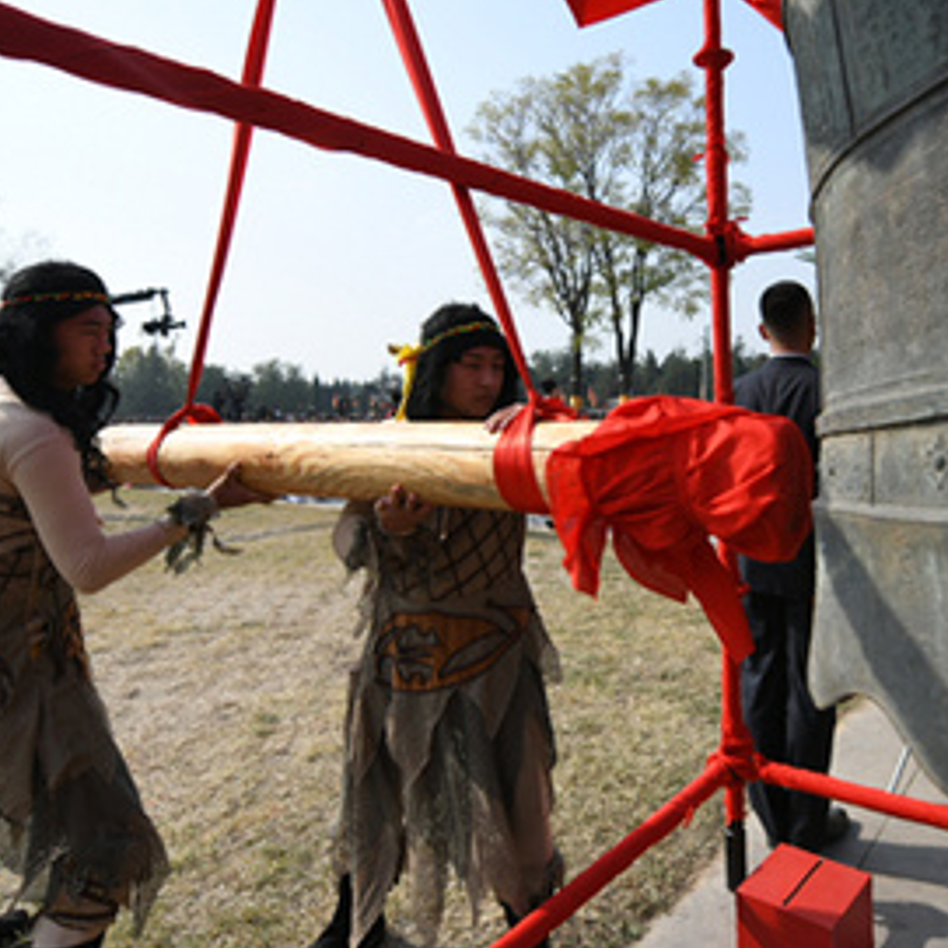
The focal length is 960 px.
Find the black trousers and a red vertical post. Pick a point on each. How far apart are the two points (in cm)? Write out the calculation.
Black trousers: pixel (785, 715), depth ≈ 309.6 cm
Red vertical post: pixel (718, 323), depth ≈ 227.6 cm
Gap in the image plane ≈ 125.5 cm
Depth gap = 309.6 − 227.6 = 82.0 cm
Straight-line distance = √(gap in the image plane² + depth gap²) = √(125.5² + 82.0²) = 149.9 cm
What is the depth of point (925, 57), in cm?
115.3
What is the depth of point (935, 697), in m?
1.069
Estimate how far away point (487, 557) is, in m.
2.293
